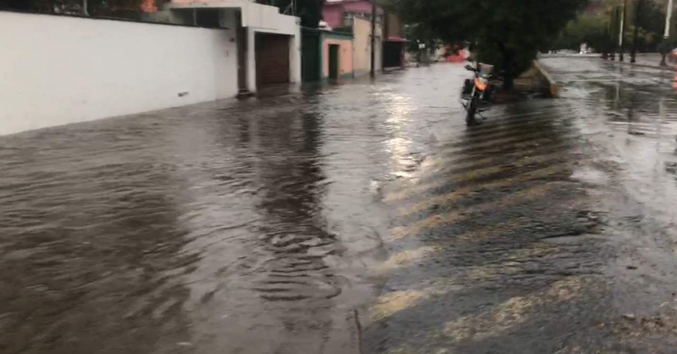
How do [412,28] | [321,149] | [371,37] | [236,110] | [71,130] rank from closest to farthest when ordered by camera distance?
[321,149], [71,130], [236,110], [412,28], [371,37]

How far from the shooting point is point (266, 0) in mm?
32531

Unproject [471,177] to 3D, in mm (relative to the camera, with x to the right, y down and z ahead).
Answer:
(1672, 3, 8469)

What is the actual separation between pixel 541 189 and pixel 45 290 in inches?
208

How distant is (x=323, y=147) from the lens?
1121 centimetres

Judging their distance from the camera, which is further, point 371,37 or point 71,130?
point 371,37

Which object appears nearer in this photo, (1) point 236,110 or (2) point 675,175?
(2) point 675,175

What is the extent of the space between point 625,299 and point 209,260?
3.09m

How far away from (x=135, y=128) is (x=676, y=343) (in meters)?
12.0

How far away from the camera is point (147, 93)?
57.4 feet

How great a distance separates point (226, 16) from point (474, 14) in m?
8.67

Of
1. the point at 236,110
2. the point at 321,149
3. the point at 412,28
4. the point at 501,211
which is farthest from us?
the point at 412,28

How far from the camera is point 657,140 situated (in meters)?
11.0

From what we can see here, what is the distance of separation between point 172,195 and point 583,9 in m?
16.1

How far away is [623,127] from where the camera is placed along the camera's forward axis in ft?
41.7

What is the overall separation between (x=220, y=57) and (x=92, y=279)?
57.8ft

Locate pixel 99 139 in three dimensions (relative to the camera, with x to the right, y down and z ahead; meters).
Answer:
(-4.33, -0.69, 12.23)

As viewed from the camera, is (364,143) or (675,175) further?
(364,143)

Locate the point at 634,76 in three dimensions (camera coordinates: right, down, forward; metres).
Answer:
(13.29, -4.53, 30.27)

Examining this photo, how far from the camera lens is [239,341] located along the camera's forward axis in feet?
13.2

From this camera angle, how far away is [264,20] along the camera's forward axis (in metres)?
24.8

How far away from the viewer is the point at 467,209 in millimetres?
6891

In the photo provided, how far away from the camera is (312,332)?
415 centimetres
